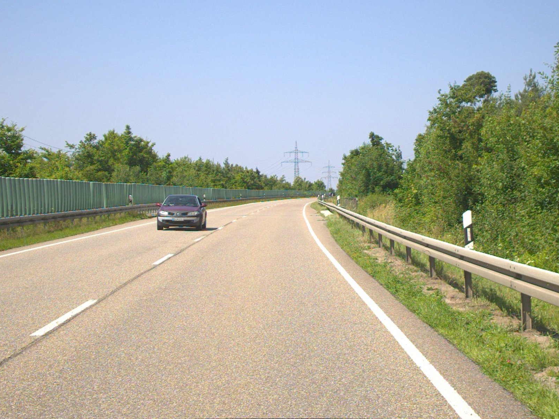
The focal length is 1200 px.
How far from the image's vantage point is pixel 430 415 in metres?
8.15

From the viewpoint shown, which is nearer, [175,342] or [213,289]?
[175,342]

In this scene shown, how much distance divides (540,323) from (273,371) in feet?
13.8

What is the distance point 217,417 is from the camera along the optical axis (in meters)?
7.99

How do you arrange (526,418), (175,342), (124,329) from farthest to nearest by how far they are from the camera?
(124,329) > (175,342) > (526,418)

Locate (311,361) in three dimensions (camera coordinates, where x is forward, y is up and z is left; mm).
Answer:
(10717, -1355, -284)

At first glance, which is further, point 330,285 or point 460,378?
point 330,285

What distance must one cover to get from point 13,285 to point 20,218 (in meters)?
16.9

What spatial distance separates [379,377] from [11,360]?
10.7 feet

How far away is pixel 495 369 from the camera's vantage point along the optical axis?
9863 millimetres

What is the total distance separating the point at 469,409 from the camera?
8329 millimetres

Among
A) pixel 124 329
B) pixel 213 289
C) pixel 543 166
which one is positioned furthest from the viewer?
pixel 543 166

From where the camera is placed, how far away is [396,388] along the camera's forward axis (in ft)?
30.4

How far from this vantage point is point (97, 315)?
563 inches

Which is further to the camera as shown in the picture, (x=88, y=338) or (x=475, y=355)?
(x=88, y=338)

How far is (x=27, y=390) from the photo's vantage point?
9.00 m

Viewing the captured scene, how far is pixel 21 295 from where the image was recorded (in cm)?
1686

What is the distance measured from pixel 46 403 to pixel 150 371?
5.44 feet

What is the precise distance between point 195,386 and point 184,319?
15.4 feet

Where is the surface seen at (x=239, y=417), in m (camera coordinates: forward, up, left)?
(8.11, -1.40, 0.27)

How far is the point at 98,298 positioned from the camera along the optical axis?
54.2 ft

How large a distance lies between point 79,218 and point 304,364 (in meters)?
37.4

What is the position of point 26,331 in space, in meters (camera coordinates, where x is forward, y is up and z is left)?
(12.75, -1.29, 2.70)
